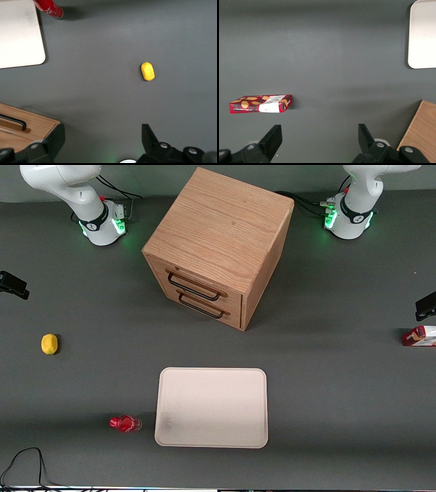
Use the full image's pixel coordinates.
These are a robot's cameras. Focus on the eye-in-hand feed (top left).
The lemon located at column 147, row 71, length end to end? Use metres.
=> 0.080m
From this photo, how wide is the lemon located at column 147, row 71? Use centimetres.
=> 4.9cm
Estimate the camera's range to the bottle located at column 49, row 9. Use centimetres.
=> 42.3cm
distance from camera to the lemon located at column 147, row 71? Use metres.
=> 0.536m
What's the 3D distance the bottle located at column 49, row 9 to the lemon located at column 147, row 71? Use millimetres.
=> 418mm
